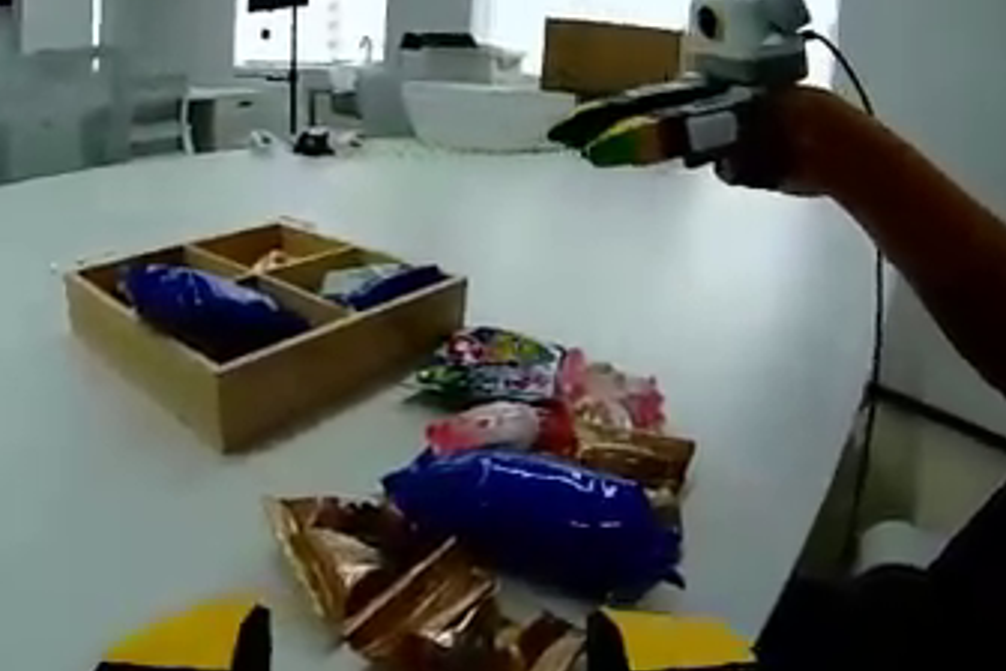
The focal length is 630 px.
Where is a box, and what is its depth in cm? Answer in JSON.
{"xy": [285, 384], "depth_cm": 31.9}
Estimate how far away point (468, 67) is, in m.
2.396
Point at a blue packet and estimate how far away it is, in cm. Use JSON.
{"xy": [558, 522], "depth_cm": 21.8}
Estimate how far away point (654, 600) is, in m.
0.220
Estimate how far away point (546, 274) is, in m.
0.590
